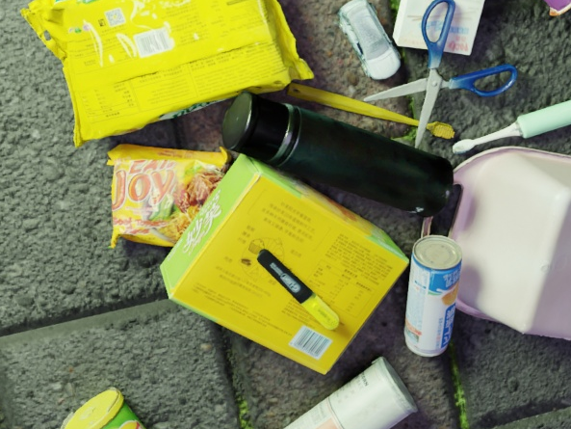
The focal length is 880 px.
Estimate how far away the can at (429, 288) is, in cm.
96.3
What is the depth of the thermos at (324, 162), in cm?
90.8
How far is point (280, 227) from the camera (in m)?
0.883
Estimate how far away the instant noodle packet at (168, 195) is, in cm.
92.0
